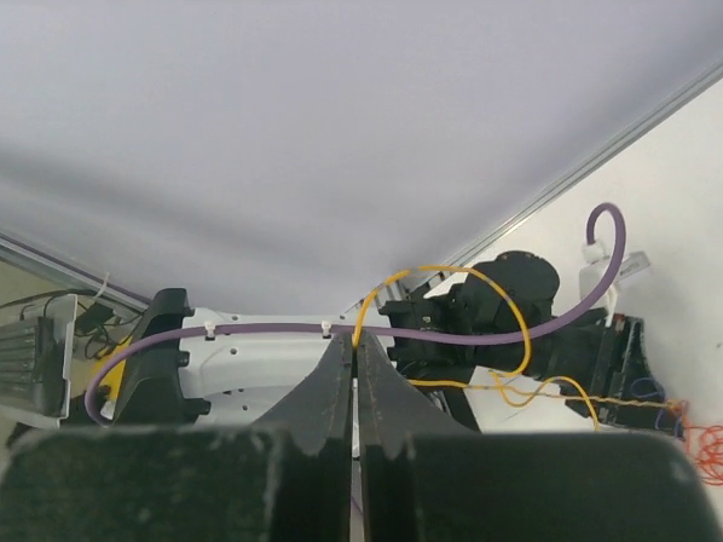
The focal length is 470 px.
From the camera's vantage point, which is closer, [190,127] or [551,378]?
[551,378]

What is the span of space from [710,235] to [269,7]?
0.55 metres

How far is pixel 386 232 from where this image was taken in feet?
2.51

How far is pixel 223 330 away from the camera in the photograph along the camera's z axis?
37.5cm

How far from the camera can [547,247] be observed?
2.186ft

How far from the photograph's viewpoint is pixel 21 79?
0.50 meters

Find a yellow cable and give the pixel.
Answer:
[449, 269]

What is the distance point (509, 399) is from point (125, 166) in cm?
56.6

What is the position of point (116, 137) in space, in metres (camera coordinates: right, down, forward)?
(-0.295, -0.161, 0.566)

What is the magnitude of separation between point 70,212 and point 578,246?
679mm

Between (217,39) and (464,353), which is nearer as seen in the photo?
(464,353)

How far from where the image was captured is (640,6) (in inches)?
23.61

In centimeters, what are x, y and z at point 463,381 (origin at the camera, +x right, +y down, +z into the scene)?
(9.2, 10.0, 42.3)

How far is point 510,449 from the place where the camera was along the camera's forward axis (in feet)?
0.10

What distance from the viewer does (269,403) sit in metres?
0.44

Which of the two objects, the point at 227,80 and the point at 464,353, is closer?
the point at 464,353

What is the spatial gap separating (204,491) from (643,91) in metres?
0.82

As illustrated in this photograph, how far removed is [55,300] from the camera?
0.69 metres
